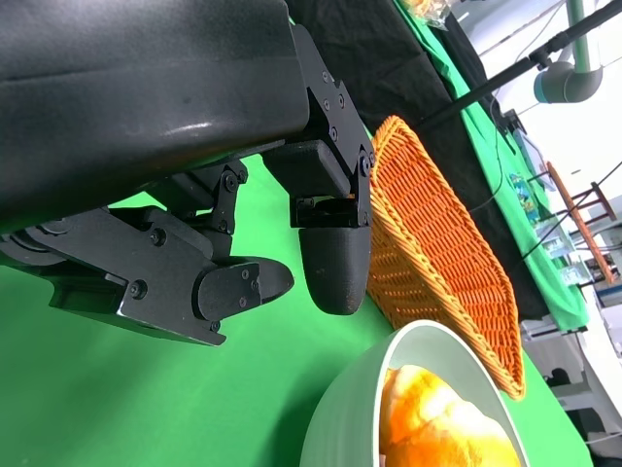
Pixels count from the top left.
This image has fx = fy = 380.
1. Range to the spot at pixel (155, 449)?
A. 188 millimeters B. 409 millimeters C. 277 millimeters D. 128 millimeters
A
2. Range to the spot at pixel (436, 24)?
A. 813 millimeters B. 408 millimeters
A
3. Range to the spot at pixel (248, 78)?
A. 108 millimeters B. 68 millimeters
B
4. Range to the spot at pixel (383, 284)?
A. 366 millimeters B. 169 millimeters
A
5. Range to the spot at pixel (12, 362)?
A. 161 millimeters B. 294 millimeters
A
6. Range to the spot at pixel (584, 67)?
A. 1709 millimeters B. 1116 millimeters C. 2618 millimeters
B
